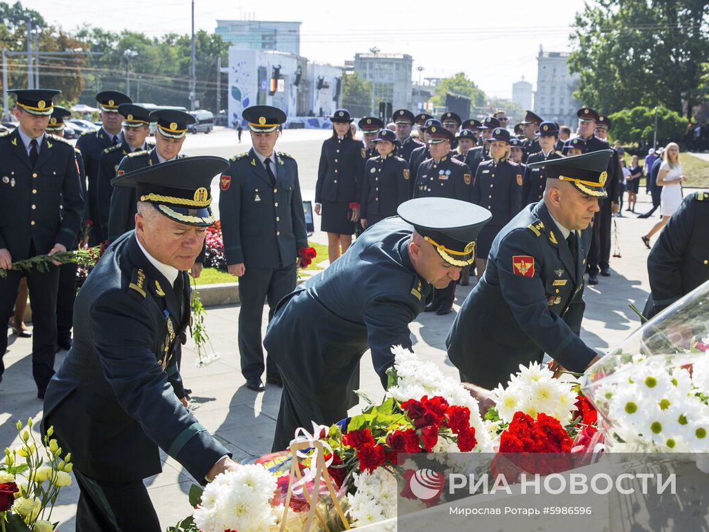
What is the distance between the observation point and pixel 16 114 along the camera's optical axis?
6.83 m

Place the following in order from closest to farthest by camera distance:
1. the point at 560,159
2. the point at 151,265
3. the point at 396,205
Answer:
the point at 151,265
the point at 560,159
the point at 396,205

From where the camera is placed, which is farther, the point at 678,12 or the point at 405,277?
the point at 678,12

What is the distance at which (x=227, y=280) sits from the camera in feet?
34.4

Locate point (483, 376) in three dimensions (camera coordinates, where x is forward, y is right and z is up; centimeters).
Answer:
(436, 66, -56)

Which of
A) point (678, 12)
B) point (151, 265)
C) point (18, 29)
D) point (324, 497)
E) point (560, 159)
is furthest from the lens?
point (18, 29)

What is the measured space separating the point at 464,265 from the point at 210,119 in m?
68.9

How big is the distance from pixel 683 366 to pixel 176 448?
59.1 inches

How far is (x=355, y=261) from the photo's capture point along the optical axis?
366 cm

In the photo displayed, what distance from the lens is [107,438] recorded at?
3143 millimetres

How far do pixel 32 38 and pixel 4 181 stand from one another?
73.9m

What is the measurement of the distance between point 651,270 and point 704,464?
3364mm

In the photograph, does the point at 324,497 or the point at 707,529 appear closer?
the point at 707,529

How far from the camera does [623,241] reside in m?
16.5

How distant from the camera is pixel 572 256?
4.30 m

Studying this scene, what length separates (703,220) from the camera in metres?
4.75

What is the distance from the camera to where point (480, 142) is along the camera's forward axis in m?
18.3

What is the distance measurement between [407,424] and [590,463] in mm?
494

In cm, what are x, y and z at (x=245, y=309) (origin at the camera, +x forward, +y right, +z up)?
(711, -89, -36)

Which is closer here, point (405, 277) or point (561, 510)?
point (561, 510)

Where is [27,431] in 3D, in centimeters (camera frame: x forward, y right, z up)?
(259, -97, -49)

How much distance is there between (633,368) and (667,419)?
0.20 m

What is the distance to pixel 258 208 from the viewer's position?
7.17 meters
